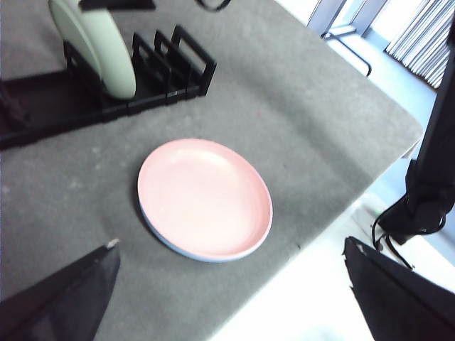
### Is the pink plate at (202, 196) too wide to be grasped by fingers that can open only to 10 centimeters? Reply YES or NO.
YES

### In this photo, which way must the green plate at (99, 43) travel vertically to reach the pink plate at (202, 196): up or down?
down

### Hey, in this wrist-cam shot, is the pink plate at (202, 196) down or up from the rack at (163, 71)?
down

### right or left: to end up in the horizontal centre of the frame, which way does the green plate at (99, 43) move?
right

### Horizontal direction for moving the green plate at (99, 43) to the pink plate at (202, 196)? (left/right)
right

